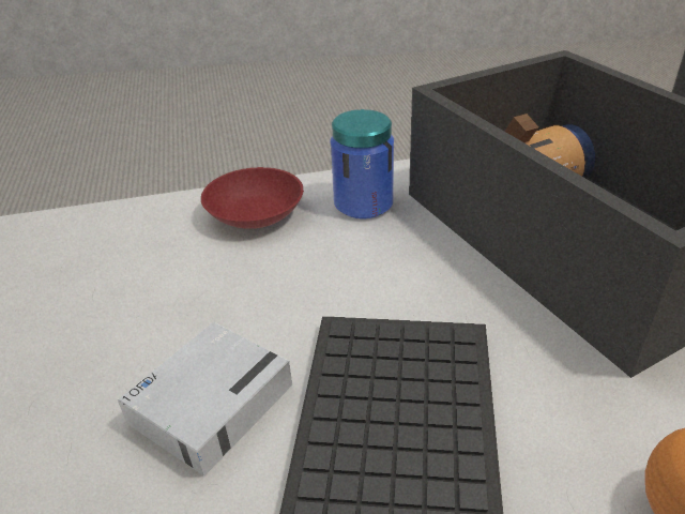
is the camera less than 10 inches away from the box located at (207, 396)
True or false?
False.
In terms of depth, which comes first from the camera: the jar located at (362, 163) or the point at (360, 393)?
The point at (360, 393).
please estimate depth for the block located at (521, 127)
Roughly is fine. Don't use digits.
Twenty-two inches.
